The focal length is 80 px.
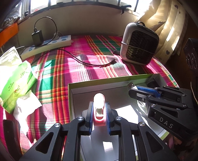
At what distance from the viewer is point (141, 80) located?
174 millimetres

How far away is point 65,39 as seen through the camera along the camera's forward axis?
24.9cm

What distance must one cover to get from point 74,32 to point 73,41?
0.135m

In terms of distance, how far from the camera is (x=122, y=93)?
160mm

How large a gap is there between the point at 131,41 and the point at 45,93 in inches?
9.88

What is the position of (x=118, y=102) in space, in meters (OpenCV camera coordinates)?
(0.040, 0.037, 0.147)

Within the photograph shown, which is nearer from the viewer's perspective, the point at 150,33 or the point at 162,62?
the point at 150,33

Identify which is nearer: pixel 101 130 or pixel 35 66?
pixel 101 130

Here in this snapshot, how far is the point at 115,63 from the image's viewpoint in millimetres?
221

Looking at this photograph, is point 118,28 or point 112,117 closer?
point 112,117

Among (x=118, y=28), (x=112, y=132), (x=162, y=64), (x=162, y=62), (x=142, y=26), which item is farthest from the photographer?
(x=162, y=62)

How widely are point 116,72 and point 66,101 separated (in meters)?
0.142

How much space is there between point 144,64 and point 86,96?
0.715 ft

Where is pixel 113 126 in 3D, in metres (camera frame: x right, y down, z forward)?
(0.016, 0.045, 0.071)

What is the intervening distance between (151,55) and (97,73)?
7.35 inches

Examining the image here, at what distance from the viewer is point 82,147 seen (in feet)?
0.292

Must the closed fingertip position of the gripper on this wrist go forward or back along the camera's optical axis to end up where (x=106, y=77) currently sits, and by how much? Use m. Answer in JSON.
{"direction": "forward", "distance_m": 0.053}

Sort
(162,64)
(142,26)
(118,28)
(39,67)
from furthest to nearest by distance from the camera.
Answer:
(118,28) > (162,64) > (39,67) > (142,26)

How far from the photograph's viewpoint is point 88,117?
8.2 cm

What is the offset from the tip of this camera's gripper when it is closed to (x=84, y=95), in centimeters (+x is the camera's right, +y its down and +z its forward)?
(-2.7, -1.3, 1.7)

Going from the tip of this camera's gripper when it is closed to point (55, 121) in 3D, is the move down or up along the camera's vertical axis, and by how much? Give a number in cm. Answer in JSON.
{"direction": "down", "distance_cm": 3.2}

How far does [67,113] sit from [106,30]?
0.505 m

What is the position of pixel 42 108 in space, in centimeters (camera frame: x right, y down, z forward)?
(-11.5, 4.9, 11.8)

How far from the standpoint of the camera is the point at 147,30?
0.458ft

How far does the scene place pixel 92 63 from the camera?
20.8 cm

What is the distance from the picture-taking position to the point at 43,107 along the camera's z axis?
12.0cm

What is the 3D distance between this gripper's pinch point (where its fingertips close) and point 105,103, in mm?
20
